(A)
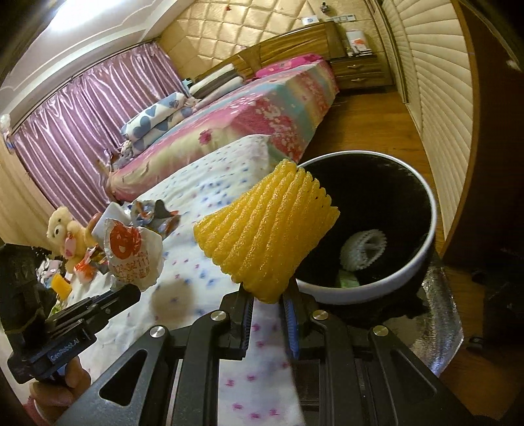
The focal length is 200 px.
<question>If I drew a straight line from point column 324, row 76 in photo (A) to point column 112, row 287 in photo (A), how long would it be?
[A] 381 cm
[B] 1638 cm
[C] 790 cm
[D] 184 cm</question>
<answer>D</answer>
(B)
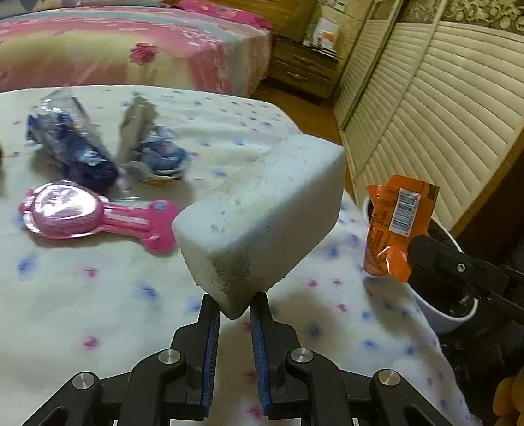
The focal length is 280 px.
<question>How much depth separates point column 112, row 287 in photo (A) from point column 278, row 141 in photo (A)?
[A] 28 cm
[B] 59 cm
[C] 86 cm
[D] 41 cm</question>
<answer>B</answer>
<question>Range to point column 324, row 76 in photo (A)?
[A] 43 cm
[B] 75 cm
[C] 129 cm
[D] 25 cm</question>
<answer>C</answer>
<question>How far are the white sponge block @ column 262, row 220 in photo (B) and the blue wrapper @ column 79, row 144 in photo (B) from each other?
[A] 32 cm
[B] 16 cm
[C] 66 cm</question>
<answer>B</answer>
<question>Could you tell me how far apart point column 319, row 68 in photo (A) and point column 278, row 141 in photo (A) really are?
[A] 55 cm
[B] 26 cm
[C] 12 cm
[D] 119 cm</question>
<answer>D</answer>
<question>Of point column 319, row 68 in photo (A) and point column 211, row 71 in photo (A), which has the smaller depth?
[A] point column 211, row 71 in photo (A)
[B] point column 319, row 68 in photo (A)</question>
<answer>B</answer>
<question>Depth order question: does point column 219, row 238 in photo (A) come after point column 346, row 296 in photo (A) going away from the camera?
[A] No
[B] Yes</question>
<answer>A</answer>
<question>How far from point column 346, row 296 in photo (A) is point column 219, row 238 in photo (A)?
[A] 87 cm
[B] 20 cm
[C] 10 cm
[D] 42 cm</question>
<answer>C</answer>
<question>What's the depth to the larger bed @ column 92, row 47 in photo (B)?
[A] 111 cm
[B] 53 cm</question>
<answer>B</answer>
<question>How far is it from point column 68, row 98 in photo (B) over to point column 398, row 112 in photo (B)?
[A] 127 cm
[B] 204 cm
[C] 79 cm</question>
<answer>A</answer>
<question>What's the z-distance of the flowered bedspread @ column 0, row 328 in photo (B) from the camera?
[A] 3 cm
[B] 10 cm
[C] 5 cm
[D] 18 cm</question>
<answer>B</answer>
